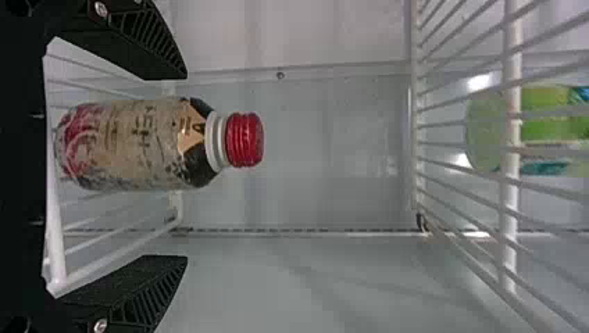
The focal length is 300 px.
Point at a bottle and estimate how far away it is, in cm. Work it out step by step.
Location: (160, 143)
Endpoints: (54, 146), (263, 141)
Apparent size = √((263 - 54)² + (146 - 141)²) = 209 px
Physical size ≈ 13.4 cm
Depth = focal length · physical size / apparent size = 300 · 13.4 / 209 = 19.2 cm
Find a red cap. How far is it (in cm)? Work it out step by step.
Location: (243, 135)
Endpoints: (244, 114), (244, 167)
Apparent size = 167 - 114 = 53 px
Physical size ≈ 3.5 cm
Depth = focal length · physical size / apparent size = 300 · 3.5 / 53 = 19.8 cm
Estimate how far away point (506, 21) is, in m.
0.158
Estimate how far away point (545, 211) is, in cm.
33.1
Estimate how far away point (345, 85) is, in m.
0.346
